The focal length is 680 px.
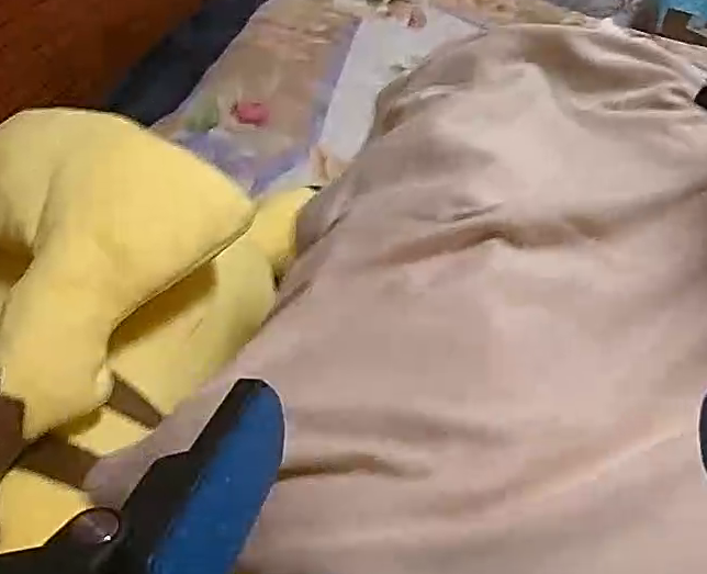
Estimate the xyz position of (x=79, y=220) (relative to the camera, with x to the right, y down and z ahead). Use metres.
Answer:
(-0.132, -0.029, 0.306)

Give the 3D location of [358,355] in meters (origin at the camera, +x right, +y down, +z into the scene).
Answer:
(0.001, 0.017, 0.175)

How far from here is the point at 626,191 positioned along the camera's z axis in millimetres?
214

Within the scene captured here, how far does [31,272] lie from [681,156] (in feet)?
0.911

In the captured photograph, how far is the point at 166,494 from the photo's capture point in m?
0.087

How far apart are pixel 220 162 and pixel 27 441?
0.390m

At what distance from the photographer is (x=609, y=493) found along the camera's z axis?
5.96 inches

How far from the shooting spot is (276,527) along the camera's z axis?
0.481 feet

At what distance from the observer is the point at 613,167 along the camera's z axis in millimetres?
225

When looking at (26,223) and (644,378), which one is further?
(26,223)

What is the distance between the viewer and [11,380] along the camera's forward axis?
0.247 meters

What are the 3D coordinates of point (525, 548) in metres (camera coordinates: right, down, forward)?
(0.036, 0.059, 0.140)

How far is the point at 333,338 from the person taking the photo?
18.0 centimetres

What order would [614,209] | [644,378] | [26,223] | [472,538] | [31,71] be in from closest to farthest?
[472,538]
[644,378]
[614,209]
[26,223]
[31,71]

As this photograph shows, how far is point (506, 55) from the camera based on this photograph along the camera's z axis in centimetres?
27.8

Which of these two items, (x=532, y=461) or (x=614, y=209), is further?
(x=614, y=209)

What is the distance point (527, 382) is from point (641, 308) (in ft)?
0.167

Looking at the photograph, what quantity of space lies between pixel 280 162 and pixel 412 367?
19.33 inches

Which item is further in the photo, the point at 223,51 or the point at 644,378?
the point at 223,51

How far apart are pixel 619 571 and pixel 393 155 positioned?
0.516 ft

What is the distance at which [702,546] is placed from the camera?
14.8 centimetres

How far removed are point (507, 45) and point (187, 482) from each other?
0.819 ft

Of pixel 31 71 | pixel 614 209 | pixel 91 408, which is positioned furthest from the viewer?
pixel 31 71
